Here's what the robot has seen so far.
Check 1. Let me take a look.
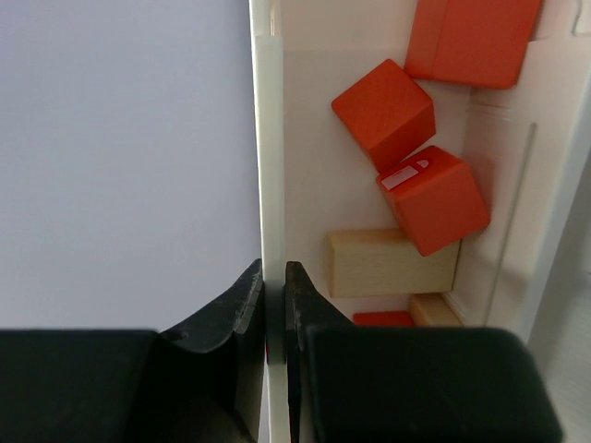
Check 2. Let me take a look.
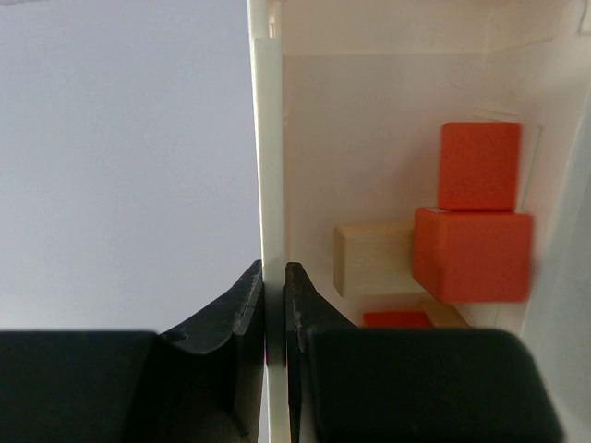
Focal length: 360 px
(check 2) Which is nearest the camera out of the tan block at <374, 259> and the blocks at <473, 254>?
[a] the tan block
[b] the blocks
b
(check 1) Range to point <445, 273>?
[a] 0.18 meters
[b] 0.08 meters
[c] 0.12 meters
a
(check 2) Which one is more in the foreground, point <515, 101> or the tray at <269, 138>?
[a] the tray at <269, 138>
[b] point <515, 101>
a
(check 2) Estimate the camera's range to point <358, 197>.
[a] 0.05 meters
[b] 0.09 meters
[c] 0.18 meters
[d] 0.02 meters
c
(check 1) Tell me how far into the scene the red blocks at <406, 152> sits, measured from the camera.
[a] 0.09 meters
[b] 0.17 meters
b
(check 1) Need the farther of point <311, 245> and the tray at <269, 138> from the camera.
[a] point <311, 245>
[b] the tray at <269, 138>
a
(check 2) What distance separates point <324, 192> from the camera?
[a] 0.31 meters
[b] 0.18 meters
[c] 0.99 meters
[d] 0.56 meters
b
